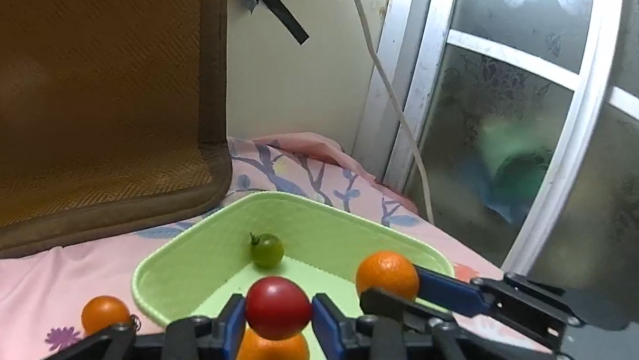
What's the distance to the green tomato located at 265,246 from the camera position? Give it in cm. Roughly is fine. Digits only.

27

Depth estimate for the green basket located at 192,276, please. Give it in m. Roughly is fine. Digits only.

0.23

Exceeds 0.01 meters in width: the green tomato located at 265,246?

Yes

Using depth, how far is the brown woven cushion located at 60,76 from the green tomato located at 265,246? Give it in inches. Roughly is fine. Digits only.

10

